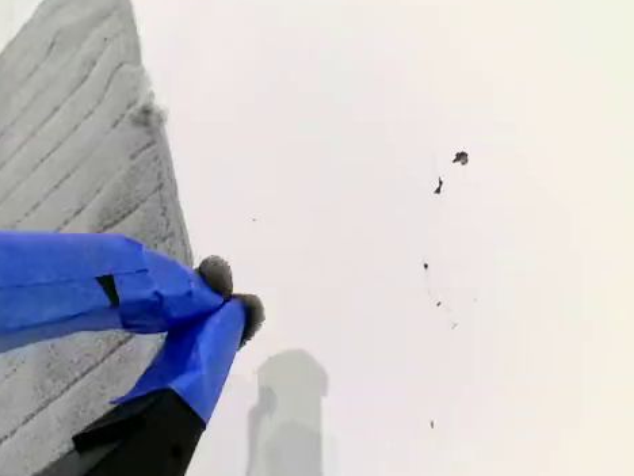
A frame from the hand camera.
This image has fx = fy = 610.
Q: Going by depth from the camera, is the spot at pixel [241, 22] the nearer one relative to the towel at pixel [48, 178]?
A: yep
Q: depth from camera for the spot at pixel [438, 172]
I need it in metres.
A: 0.164 m
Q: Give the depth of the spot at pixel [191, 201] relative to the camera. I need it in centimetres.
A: 21.9 cm
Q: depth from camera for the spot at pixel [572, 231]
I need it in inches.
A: 5.4 in
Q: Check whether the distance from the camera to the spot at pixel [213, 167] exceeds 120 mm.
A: yep
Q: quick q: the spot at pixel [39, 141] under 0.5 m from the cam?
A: yep
